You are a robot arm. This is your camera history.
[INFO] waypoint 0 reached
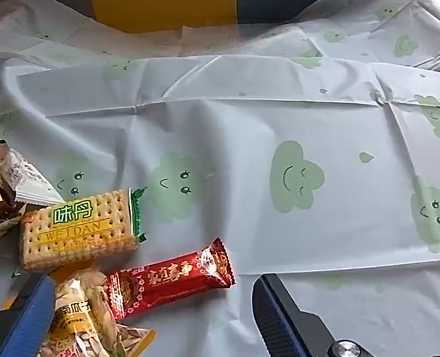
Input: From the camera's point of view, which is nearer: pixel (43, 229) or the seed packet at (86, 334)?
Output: the seed packet at (86, 334)
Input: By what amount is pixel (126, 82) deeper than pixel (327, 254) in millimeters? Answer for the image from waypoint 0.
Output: 124 millimetres
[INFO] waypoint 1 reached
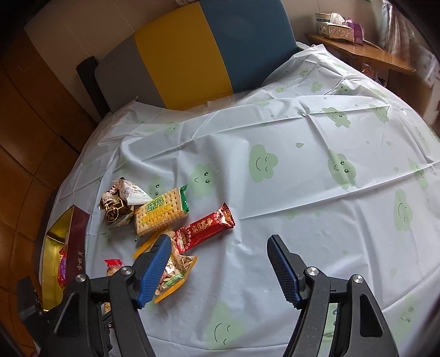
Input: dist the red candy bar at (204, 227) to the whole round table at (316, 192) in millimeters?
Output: 149 millimetres
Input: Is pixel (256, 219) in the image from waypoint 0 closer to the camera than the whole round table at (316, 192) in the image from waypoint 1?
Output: no
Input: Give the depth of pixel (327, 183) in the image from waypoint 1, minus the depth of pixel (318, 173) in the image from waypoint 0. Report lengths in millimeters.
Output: -86 millimetres
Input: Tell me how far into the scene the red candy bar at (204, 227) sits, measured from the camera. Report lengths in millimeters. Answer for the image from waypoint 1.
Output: 203 millimetres
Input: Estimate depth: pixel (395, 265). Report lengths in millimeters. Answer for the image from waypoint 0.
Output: 225 millimetres
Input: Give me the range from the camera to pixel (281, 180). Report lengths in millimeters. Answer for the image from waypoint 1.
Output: 218 millimetres
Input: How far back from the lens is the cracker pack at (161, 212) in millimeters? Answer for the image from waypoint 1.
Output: 231 millimetres
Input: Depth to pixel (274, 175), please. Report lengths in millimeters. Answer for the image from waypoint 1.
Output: 225 millimetres
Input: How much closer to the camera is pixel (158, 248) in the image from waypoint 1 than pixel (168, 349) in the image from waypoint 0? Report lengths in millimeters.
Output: 104 millimetres
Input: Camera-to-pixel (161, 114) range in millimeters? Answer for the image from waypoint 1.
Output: 710 millimetres
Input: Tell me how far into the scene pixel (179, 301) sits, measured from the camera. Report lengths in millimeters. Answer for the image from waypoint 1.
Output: 177 millimetres
